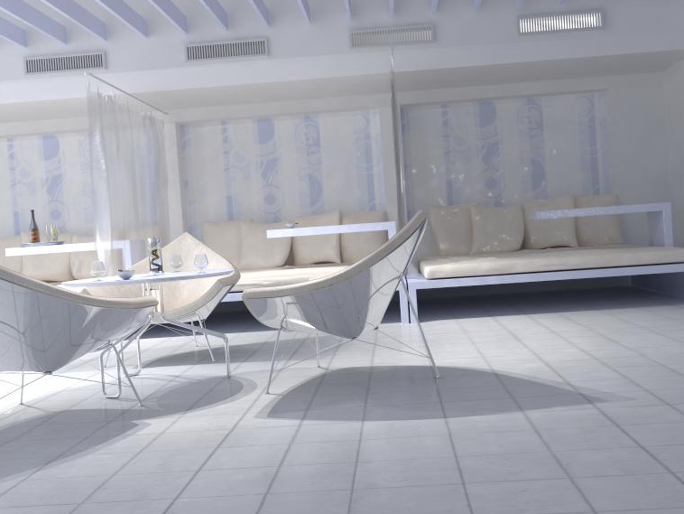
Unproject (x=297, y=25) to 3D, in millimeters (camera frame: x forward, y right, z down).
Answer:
(6754, -376, -1948)

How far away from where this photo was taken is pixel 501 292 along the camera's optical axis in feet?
25.3

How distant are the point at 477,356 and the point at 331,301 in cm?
110

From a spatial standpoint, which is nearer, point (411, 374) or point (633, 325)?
point (411, 374)

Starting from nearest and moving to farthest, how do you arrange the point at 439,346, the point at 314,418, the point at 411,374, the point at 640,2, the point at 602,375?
the point at 314,418
the point at 602,375
the point at 411,374
the point at 439,346
the point at 640,2

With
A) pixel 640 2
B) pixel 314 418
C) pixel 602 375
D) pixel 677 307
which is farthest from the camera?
pixel 640 2

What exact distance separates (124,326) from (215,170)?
4.88 metres

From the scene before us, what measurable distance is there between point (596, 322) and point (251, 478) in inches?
135

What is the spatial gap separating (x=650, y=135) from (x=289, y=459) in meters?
6.24

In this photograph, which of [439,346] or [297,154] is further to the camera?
[297,154]

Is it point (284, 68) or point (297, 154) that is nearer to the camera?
point (284, 68)

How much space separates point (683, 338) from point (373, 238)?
3777mm

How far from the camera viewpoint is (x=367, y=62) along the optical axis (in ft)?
22.1

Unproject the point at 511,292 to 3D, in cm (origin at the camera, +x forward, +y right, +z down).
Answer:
(770, 163, 34)

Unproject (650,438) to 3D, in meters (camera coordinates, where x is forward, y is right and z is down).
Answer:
(2.38, 0.92, 0.54)

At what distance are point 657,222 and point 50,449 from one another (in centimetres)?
530

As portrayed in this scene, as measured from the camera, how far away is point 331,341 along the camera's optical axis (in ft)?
16.6

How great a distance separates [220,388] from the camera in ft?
12.2

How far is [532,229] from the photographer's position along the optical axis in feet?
24.7

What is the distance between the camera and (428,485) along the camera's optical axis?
6.88ft

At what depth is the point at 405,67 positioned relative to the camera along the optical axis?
671cm

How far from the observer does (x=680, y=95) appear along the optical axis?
7115 mm

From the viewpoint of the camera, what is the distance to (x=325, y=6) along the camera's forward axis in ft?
22.1
